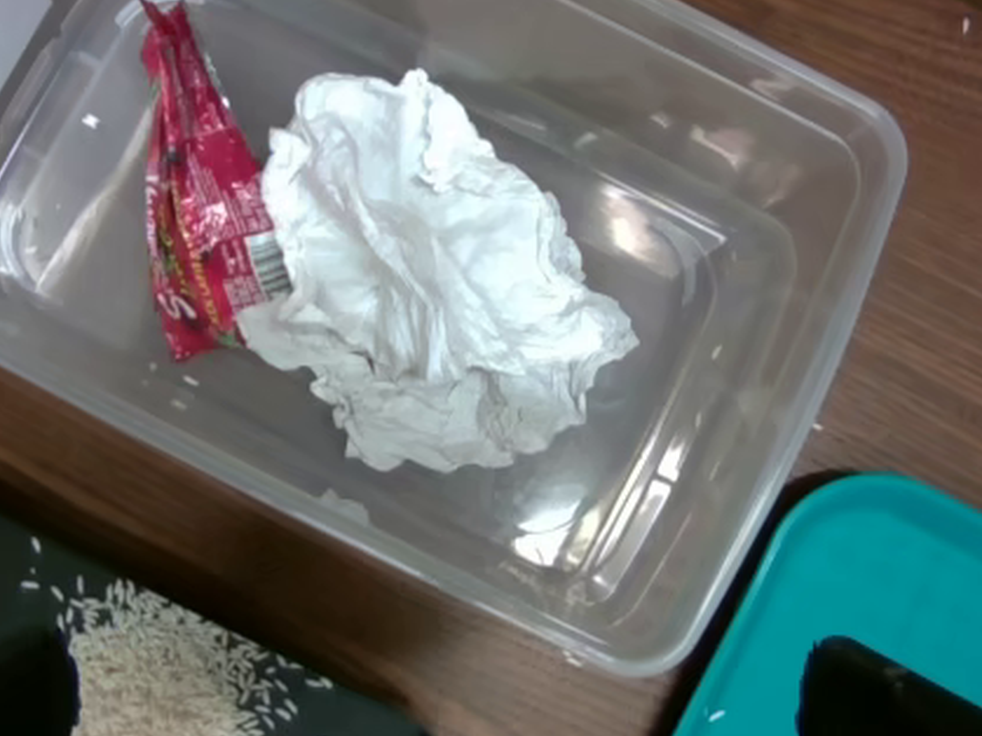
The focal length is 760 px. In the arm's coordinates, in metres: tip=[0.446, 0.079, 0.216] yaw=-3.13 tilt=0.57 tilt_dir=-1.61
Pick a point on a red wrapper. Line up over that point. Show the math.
Red wrapper: pixel (216, 256)
Going straight down, the gripper lands at: (419, 564)
Gap right in the image ≈ -0.082 m
Gap up in the image ≈ 0.112 m
Image right, in the arm's axes = (cos(yaw), sin(yaw)) = (cos(-3.13), sin(-3.13)) = (-1.000, -0.012)
Image up, in the arm's axes = (-sin(yaw), cos(yaw)) = (0.012, -1.000)
Move = gap right × image right + gap up × image up = -0.082 × (-1.000, -0.012) + 0.112 × (0.012, -1.000) = (0.083, -0.111) m
Target = tip + move = (0.446, 0.079) + (0.083, -0.111) = (0.529, -0.032) m
Distance to move = √(0.083² + (-0.111)²) = 0.139 m
Lined up before moving (within 0.02 m)? 0.139 ≥ 0.02, so no
